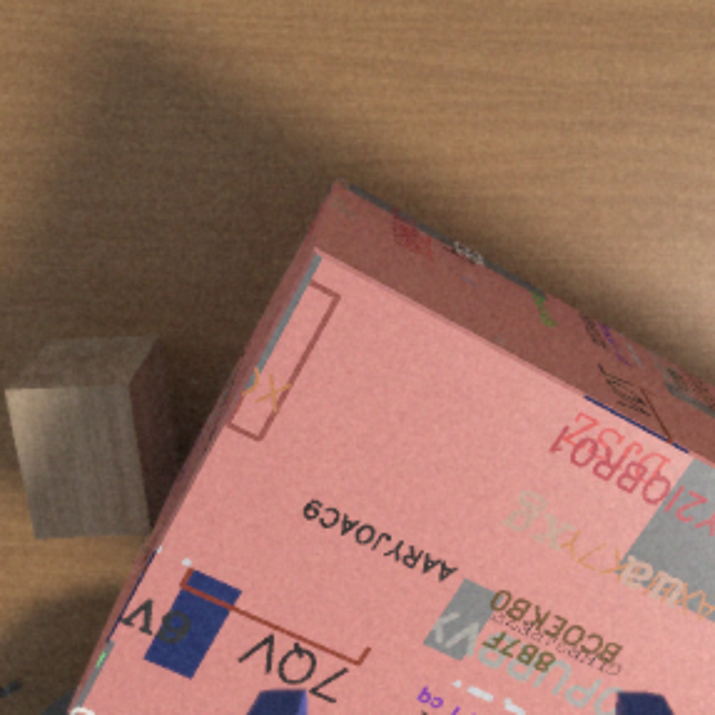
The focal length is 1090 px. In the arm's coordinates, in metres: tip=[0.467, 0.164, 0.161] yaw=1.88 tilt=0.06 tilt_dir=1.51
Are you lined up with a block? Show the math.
Block: pixel (95, 437)
Where the gripper would land: (435, 403)
Error right in the image ~ -0.077 m
Error up in the image ~ -0.024 m
Image right, in the arm's axes = (cos(yaw), sin(yaw)) = (cos(1.88), sin(1.88)) = (-0.304, 0.953)
Image up, in the arm's axes = (-sin(yaw), cos(yaw)) = (-0.953, -0.304)
Move = error right * image right + error up * image up = -0.077 * (-0.304, 0.953) + (-0.024) * (-0.953, -0.304) = (0.046, -0.066) m
Goal = tip + move = (0.467, 0.164) + (0.046, -0.066) = (0.513, 0.098) m
Distance to move = sqrt(0.046**2 + (-0.066)**2) = 0.080 m
Lined up (within 0.02 m)? 0.080 >= 0.02, so no
